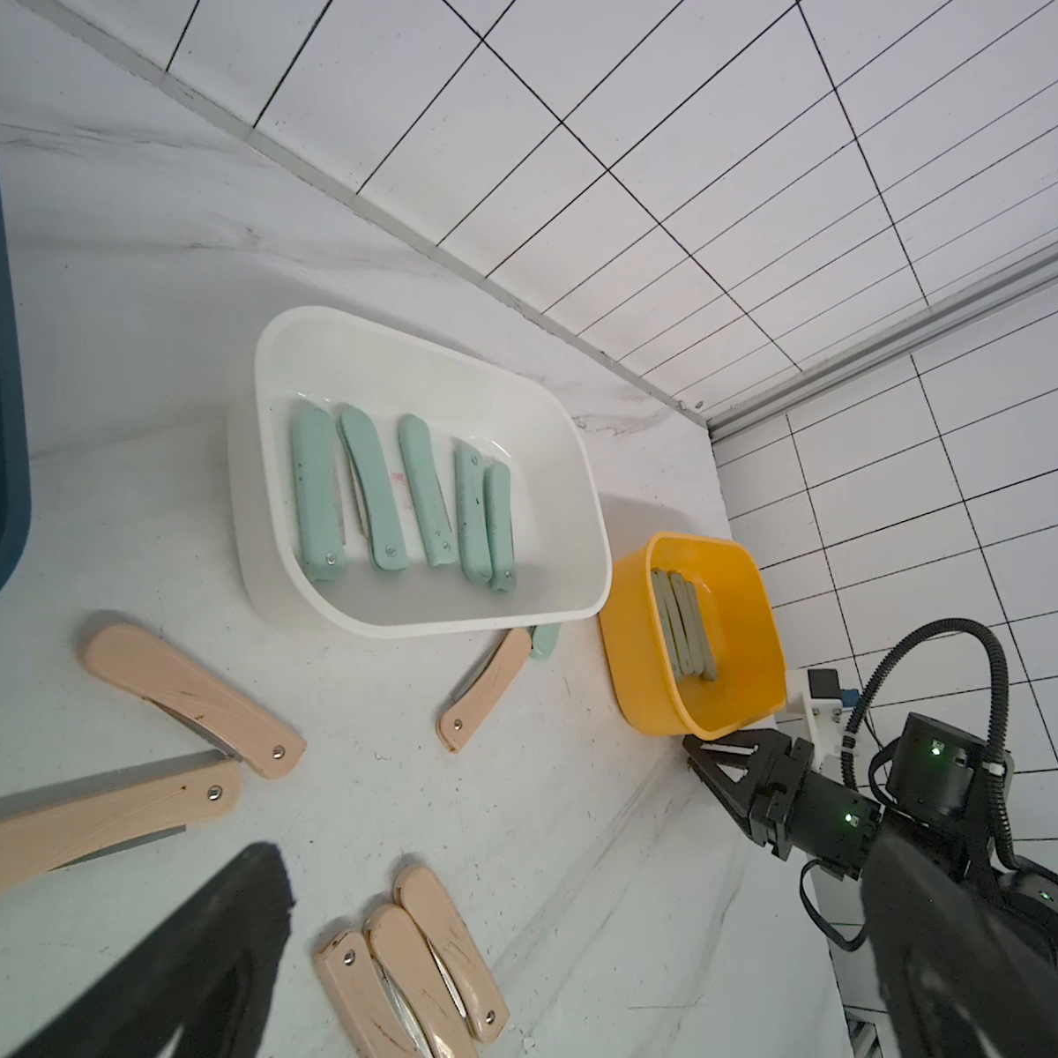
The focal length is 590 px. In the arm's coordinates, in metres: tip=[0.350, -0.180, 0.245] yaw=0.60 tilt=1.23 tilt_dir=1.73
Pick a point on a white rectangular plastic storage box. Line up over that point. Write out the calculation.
White rectangular plastic storage box: at (330, 358)
Where the gripper would land: (94, 901)
Error right in the picture ≈ 0.014 m
Error up in the picture ≈ 0.245 m
Picture right, in the arm's axes = (cos(yaw), sin(yaw)) = (cos(0.60), sin(0.60)) = (0.825, 0.565)
Picture up, in the arm's axes = (-sin(yaw), cos(yaw)) = (-0.565, 0.825)
Move = error right × picture right + error up × picture up = 0.014 × (0.825, 0.565) + 0.245 × (-0.565, 0.825) = (-0.127, 0.210) m
Goal = tip + move = (0.350, -0.180) + (-0.127, 0.210) = (0.223, 0.030) m
Distance to move = √((-0.127)² + 0.210²) = 0.245 m
Already lined up (within 0.02 m)? 0.245 ≥ 0.02, so no
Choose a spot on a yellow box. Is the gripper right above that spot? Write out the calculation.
Yellow box: at (670, 703)
Where the gripper would land: (94, 901)
Error right in the picture ≈ 0.315 m
Error up in the picture ≈ 0.127 m
Picture right, in the arm's axes = (cos(yaw), sin(yaw)) = (cos(0.60), sin(0.60)) = (0.825, 0.565)
Picture up, in the arm's axes = (-sin(yaw), cos(yaw)) = (-0.565, 0.825)
Move = error right × picture right + error up × picture up = 0.315 × (0.825, 0.565) + 0.127 × (-0.565, 0.825) = (0.188, 0.283) m
Goal = tip + move = (0.350, -0.180) + (0.188, 0.283) = (0.538, 0.103) m
Distance to move = √(0.188² + 0.283²) = 0.340 m
Lined up (within 0.02 m)? 0.340 ≥ 0.02, so no
